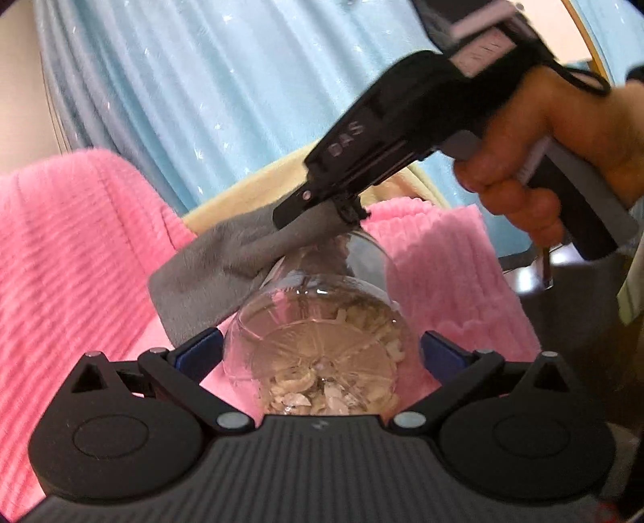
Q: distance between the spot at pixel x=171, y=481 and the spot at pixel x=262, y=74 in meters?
0.828
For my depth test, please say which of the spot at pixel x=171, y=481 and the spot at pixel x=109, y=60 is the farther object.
spot at pixel x=109, y=60
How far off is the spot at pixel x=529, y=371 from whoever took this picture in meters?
0.071
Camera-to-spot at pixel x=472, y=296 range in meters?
0.235
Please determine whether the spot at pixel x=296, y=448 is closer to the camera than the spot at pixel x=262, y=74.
Yes.
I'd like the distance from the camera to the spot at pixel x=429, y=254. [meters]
0.322
